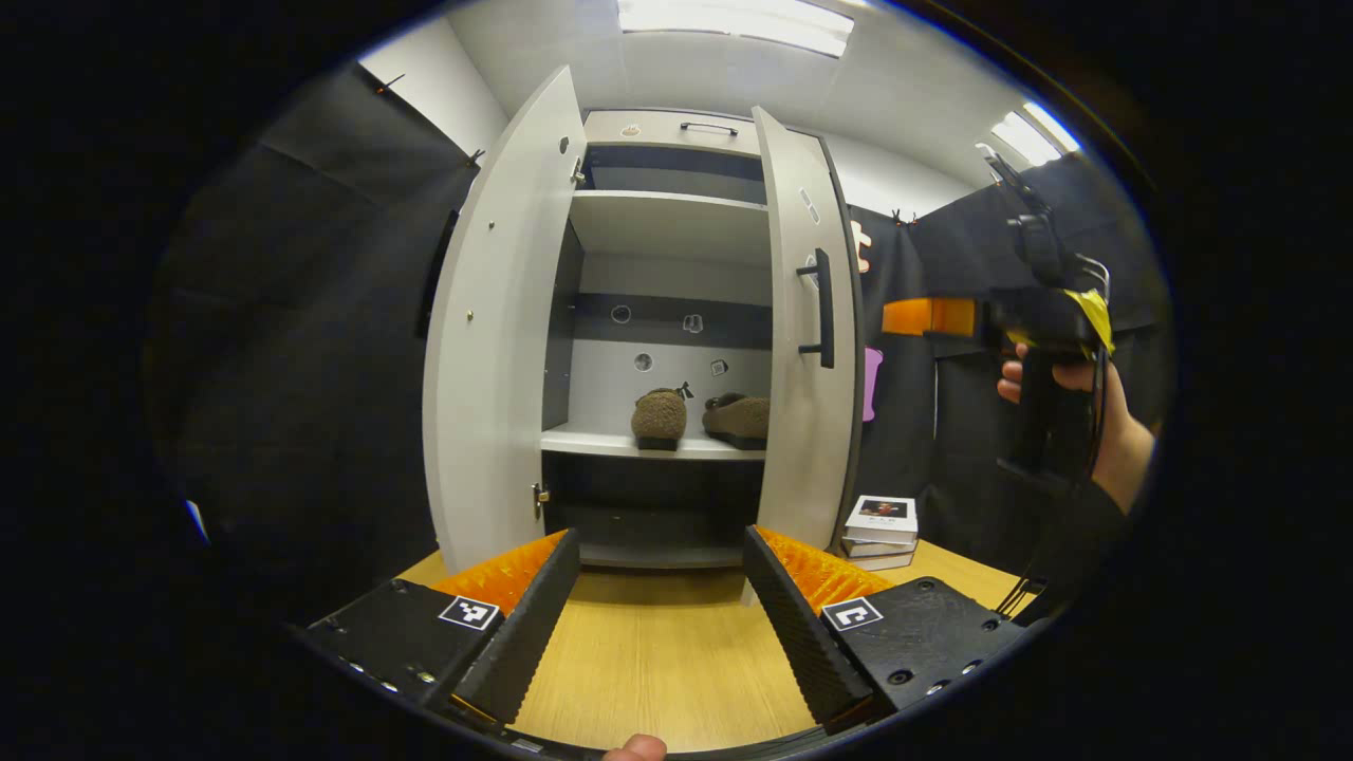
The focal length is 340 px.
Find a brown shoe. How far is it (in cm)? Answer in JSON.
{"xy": [660, 408], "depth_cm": 44.0}
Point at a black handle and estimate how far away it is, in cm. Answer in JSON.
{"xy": [825, 278], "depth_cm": 35.3}
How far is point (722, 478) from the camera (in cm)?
76.1
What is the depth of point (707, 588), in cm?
53.8
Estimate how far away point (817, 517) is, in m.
0.43
